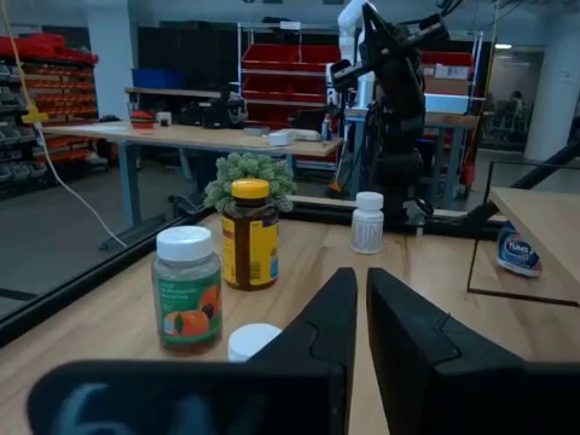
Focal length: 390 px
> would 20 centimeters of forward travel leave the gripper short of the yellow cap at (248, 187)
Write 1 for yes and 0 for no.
1
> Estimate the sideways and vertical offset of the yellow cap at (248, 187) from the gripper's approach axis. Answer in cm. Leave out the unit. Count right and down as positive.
-11.3, 7.1
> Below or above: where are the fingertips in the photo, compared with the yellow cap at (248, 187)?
below
